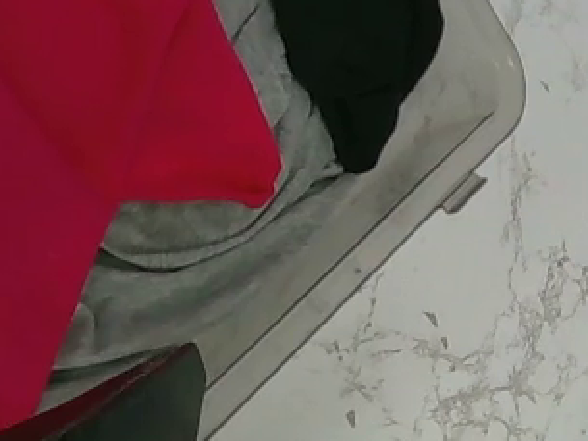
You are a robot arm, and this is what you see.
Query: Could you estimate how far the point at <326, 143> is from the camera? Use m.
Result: approx. 0.450m
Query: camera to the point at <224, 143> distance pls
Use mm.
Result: approx. 371mm
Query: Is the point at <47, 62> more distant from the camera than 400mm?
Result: no
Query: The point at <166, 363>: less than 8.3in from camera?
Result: yes
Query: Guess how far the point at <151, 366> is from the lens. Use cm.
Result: approx. 13.2cm
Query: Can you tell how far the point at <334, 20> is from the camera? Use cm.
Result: approx. 42.7cm
